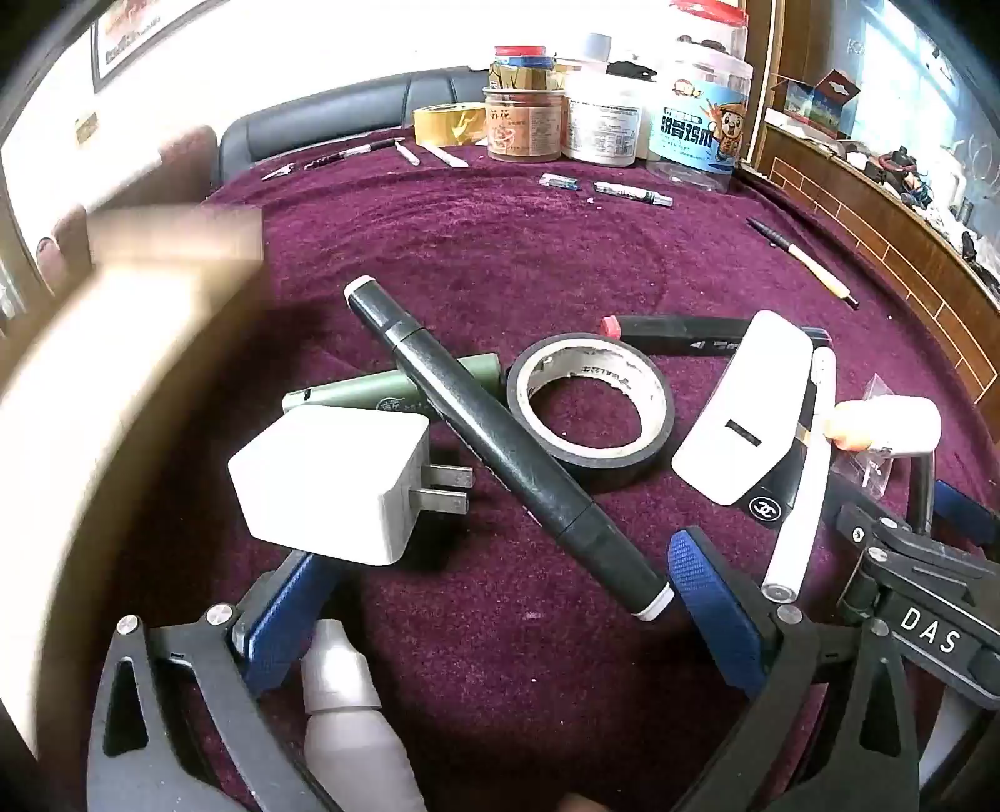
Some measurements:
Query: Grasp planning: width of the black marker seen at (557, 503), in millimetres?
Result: about 15 millimetres
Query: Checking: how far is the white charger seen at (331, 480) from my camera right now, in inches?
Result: about 3.1 inches
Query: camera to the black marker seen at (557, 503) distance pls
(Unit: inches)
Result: about 3.8 inches
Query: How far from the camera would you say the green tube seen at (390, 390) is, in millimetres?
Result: about 127 millimetres
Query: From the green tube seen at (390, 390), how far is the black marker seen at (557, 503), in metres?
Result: about 0.068 metres
